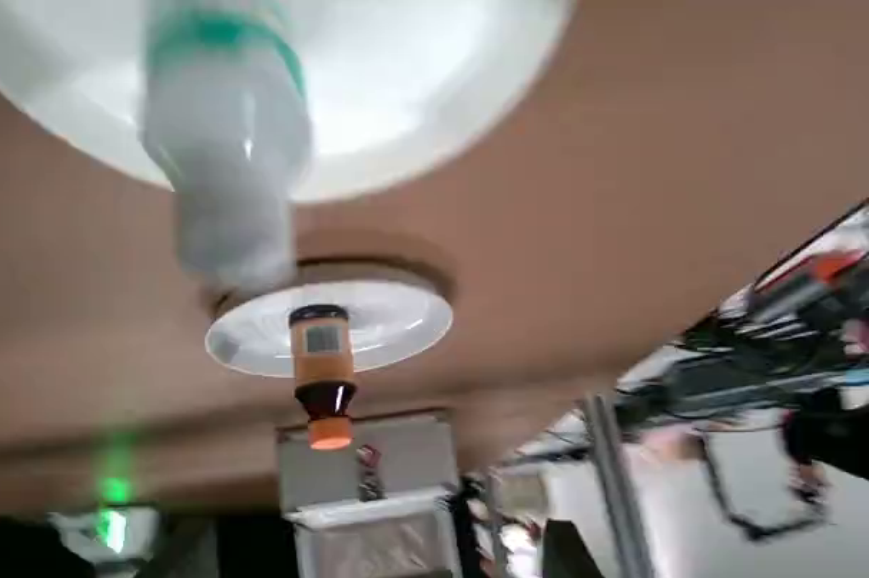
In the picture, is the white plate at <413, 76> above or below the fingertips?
Above
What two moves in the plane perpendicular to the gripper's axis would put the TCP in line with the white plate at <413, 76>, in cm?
0.7 cm right and 14.7 cm up
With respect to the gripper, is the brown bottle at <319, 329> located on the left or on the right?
Left
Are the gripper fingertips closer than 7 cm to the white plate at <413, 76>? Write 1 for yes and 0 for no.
0
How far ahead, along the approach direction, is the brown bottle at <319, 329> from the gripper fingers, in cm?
24.6 cm
